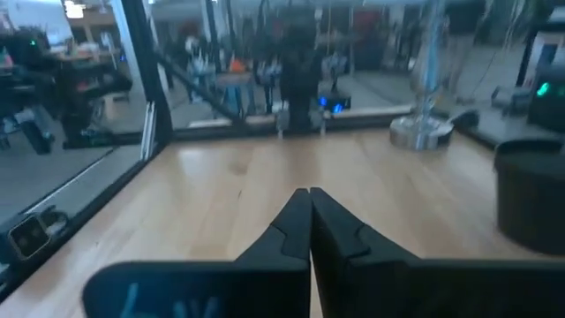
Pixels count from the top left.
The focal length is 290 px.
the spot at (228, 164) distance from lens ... 608 millimeters
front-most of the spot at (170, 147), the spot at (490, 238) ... the spot at (490, 238)
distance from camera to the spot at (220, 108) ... 744 millimeters
